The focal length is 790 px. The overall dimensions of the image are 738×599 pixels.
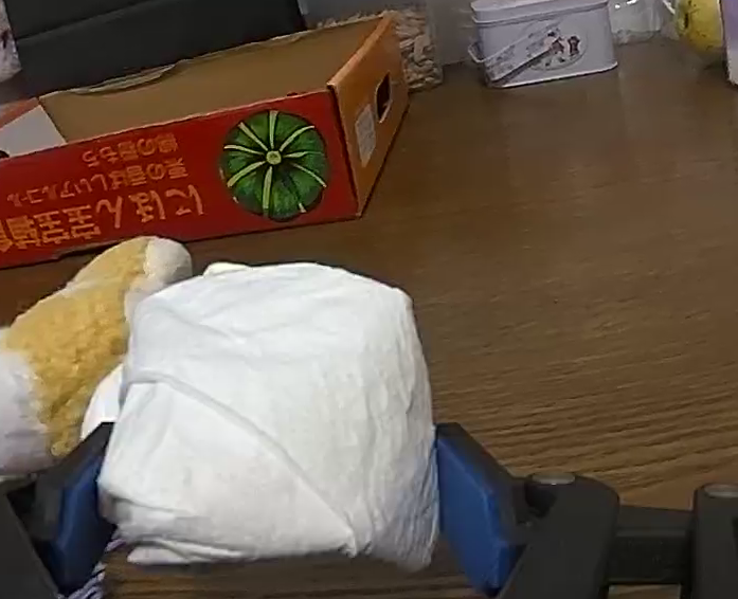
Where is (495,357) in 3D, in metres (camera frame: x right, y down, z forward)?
(0.045, 0.020, 0.276)

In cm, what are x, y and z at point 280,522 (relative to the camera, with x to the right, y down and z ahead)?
(-1.3, 3.3, 11.4)

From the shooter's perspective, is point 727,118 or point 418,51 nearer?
point 727,118

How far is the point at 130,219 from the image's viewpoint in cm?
43.4

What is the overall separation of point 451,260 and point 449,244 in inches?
0.59

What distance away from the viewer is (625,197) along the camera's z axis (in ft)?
1.211

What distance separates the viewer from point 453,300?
1.045 ft

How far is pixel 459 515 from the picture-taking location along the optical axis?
0.392ft

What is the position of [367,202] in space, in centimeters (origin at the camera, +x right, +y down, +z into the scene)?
(0.0, -5.3, 42.8)

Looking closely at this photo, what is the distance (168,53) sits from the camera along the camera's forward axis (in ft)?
2.062

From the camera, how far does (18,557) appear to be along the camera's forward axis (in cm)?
7.3

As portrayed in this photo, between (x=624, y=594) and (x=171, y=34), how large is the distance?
586 millimetres

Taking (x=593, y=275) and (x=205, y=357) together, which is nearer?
(x=205, y=357)

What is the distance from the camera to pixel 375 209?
0.422 metres

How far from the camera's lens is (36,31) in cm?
63.6

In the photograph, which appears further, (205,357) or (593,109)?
(593,109)

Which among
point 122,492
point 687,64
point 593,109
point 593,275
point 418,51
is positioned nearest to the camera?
point 122,492

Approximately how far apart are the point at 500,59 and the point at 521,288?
1.054 ft

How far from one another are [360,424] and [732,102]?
43.1cm

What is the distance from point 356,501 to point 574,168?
0.329 metres

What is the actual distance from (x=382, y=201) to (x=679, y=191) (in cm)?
16.0

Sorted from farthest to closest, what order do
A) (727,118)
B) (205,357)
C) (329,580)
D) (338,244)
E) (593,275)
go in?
1. (727,118)
2. (338,244)
3. (593,275)
4. (329,580)
5. (205,357)

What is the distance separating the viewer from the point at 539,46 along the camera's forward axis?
57.1 cm
